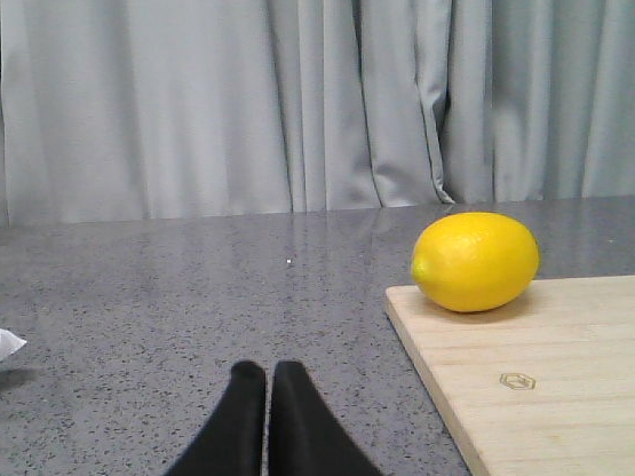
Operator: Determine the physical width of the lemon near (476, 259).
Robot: About 7.7 centimeters across.
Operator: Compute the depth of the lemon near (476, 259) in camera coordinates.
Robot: Approximately 34.3 centimeters.
